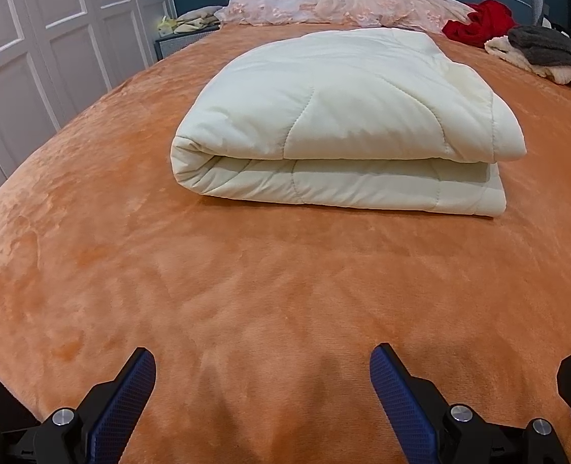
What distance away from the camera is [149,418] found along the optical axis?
0.406 feet

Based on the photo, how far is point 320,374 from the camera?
14.0 centimetres

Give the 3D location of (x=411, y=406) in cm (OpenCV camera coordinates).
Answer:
(3.7, 4.8, 7.4)

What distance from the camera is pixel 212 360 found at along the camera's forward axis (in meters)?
0.148

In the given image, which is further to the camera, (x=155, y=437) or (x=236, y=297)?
(x=236, y=297)

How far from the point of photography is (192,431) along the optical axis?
120mm

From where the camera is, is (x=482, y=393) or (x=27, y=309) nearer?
(x=482, y=393)

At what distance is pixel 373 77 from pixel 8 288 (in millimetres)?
321

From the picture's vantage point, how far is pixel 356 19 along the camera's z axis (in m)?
1.057

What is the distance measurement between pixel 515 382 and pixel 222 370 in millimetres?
162

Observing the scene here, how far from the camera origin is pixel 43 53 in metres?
0.813

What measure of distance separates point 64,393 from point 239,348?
4.25 inches

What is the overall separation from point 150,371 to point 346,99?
0.182m

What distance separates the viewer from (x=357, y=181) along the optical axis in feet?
0.706

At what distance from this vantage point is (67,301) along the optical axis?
174 mm

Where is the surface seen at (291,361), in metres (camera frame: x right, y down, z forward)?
(0.004, 0.064, 0.147)

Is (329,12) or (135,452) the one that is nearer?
(135,452)

